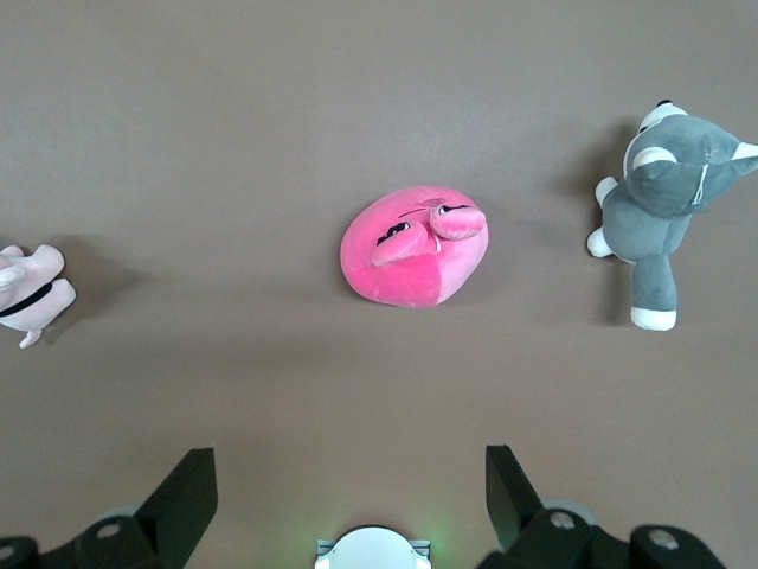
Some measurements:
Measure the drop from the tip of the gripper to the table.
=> The drop is 50.1 centimetres.
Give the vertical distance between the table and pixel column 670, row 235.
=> Its height is 7.7 centimetres.
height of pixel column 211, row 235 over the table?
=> Its height is 0.0 centimetres.
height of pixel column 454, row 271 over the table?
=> Its height is 12.2 centimetres.
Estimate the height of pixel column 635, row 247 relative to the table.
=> It's 6.4 centimetres up.
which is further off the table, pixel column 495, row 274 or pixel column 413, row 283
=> It's pixel column 413, row 283.
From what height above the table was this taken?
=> It's 65.2 centimetres up.
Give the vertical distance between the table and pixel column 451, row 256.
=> It's 13.2 centimetres up.
